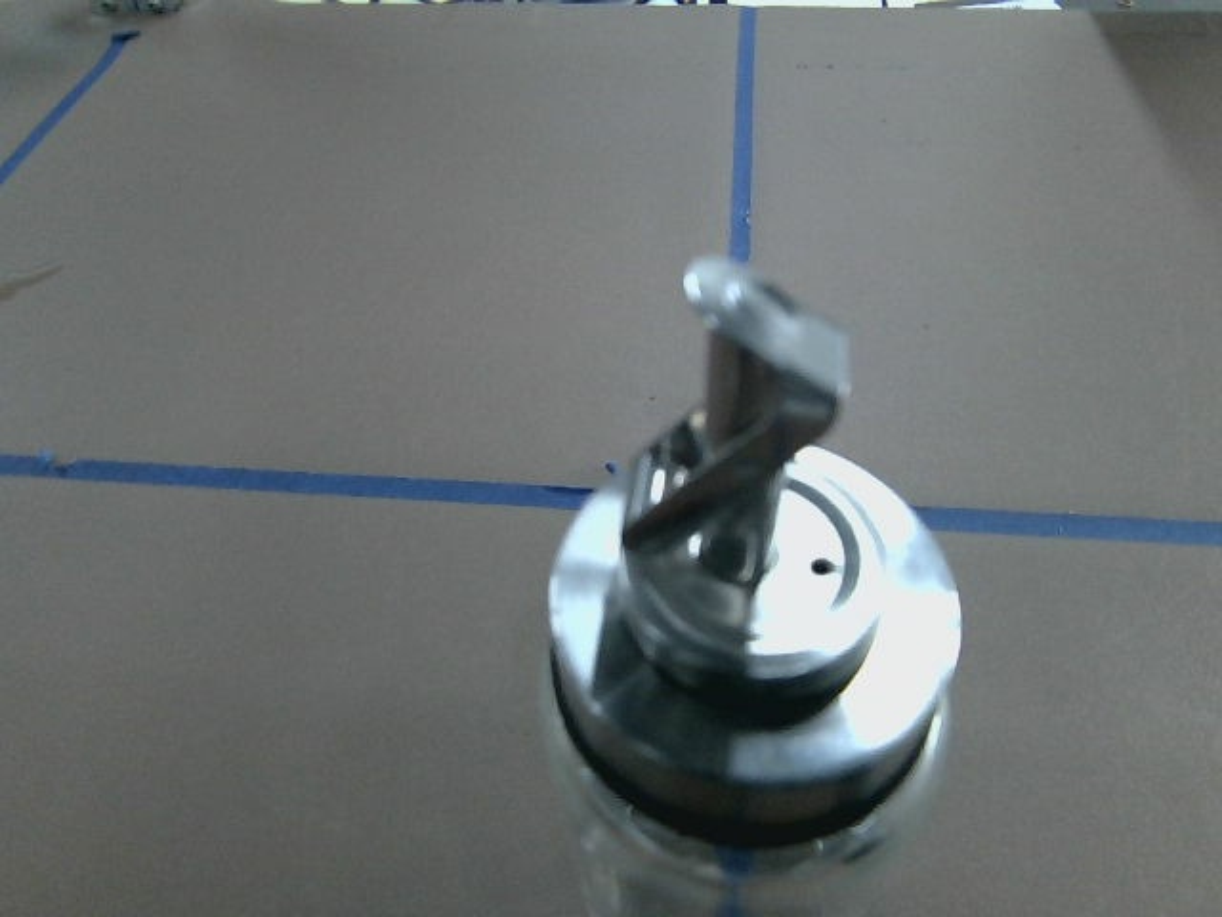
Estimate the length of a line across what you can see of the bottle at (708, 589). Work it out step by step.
Physical size ≈ 5.8 cm
Opposite edges: (550, 582), (956, 601)
Size in the image = √((956 − 550)² + (601 − 582)²) = 406 px
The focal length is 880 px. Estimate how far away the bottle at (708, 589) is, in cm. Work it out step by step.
Distance = focal length × physical size ÷ size in the image = 880 × 5.8 ÷ 406 = 12.6 cm
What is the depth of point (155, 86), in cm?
53.1
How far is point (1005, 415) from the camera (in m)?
0.345
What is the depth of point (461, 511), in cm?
32.3
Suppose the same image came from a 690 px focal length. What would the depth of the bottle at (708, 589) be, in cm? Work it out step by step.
Distance = focal length × physical size ÷ size in the image = 690 × 5.8 ÷ 406 = 9.9 cm
